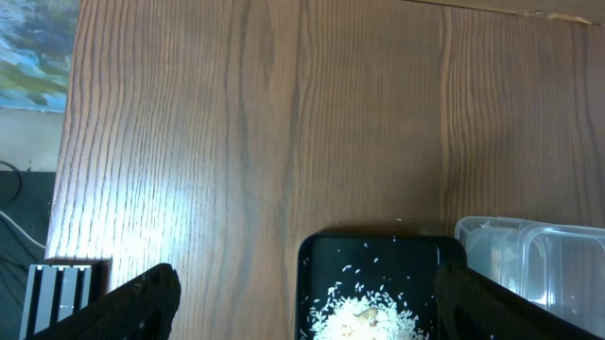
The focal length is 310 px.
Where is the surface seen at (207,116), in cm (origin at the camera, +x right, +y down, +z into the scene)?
(-11.5, -6.4, 36.2)

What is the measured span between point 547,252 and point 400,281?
0.663 ft

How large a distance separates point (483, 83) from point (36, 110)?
140.1 cm

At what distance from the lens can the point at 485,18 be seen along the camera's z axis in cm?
42.1

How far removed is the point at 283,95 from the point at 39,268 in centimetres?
31.8

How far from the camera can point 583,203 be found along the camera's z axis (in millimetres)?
411

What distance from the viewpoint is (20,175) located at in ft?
3.56

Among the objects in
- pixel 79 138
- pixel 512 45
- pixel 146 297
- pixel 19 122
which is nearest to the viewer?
pixel 146 297

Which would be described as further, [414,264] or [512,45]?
[512,45]

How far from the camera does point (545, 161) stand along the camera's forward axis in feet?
1.35

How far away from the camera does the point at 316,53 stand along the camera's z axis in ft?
1.27

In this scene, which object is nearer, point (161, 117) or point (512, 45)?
point (161, 117)

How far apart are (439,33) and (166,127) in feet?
1.22

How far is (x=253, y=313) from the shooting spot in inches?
13.62

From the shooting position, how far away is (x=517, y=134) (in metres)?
0.41

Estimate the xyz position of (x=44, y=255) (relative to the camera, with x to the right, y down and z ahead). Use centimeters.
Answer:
(-28.0, 9.1, 32.7)

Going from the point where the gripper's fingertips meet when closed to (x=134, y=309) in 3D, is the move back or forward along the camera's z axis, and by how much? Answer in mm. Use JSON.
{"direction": "back", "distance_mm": 20}

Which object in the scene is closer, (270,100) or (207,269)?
(207,269)

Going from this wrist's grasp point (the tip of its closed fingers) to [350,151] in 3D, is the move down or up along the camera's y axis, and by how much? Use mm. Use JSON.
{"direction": "up", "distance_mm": 58}

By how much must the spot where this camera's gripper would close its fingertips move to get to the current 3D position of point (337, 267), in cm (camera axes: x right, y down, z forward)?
(3.9, 8.0, 26.5)

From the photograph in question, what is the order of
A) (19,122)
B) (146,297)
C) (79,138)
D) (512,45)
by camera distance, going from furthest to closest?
(19,122)
(512,45)
(79,138)
(146,297)

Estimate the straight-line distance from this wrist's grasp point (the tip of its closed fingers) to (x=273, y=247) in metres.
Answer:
0.27

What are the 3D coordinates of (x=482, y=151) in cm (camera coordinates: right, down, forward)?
(23.3, -2.5, 40.0)

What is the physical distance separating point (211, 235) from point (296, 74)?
0.717ft

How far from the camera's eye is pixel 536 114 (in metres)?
0.41

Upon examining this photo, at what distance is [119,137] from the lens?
0.35m

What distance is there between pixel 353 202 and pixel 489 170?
0.619 ft
